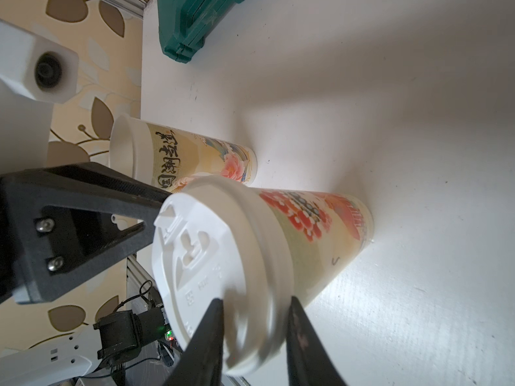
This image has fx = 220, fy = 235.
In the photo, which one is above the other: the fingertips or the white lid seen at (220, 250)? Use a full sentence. The white lid seen at (220, 250) appears above the fingertips in the photo.
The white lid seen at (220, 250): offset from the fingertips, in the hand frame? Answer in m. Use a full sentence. In the end effector's own frame, reaching the white lid seen at (220, 250) takes a move of 0.013 meters left, 0.024 meters up and 0.008 meters forward.
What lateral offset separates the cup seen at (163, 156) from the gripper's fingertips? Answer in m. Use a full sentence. The left-right offset of the cup seen at (163, 156) with respect to the end effector is 0.088 meters left.
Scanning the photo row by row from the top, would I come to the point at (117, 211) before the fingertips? Yes.
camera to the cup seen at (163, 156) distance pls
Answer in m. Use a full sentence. Along the camera's viewing axis, the cup seen at (163, 156) is 0.217 meters out.
